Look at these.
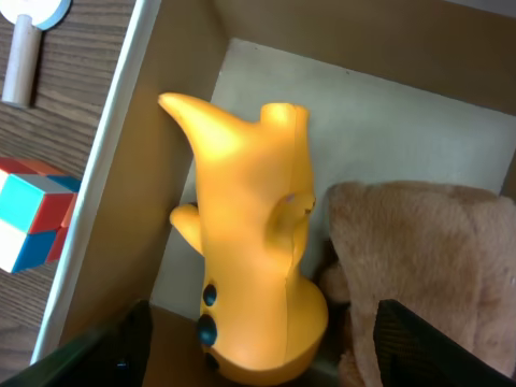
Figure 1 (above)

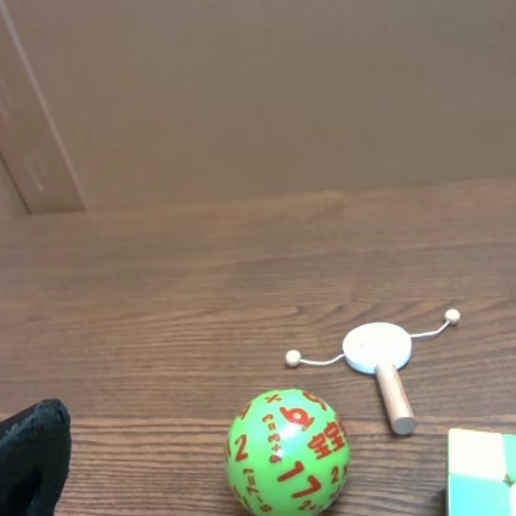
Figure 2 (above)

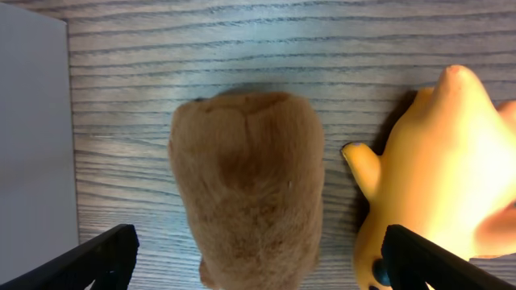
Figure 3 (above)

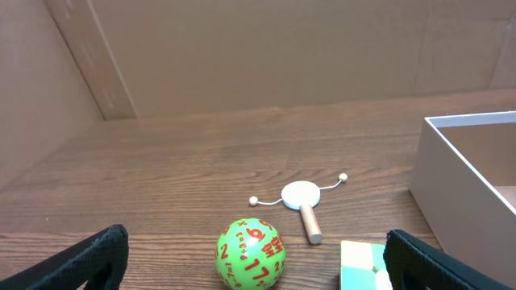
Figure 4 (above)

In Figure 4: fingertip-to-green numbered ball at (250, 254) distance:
5.3 in.
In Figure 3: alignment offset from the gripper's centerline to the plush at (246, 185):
0.1 in left, 0.6 in up.
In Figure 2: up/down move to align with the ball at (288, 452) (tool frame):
4.1 in down.
